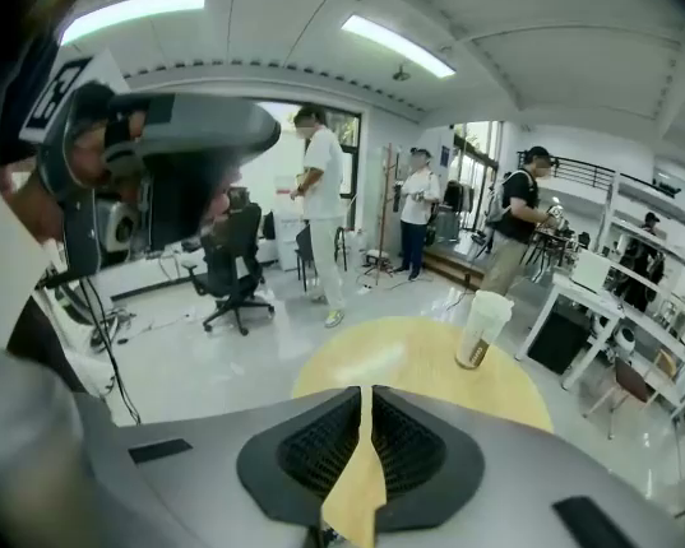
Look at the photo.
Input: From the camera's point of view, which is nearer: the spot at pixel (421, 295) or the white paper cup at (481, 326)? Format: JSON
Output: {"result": "white paper cup at (481, 326)"}
